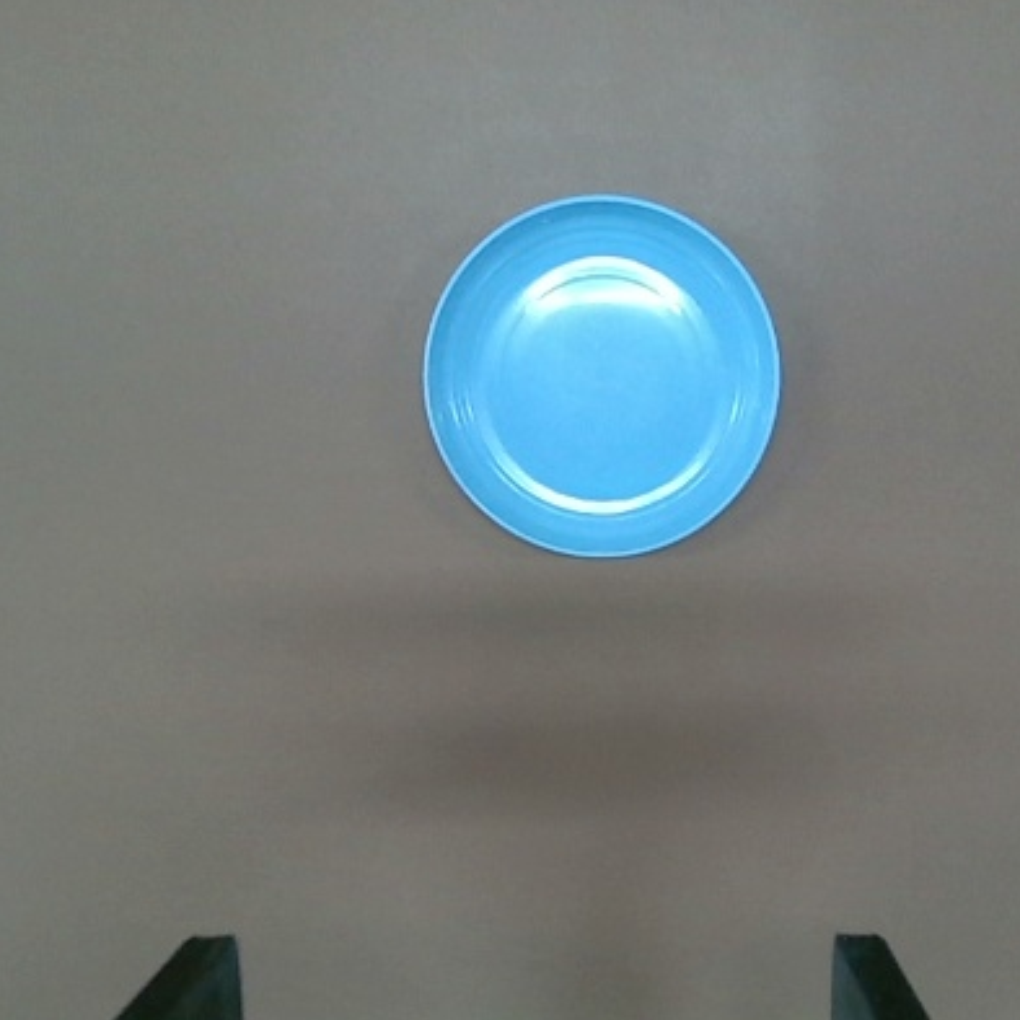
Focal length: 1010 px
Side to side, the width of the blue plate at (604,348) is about 19.6 cm.
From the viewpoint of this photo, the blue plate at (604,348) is 57.0 cm away.
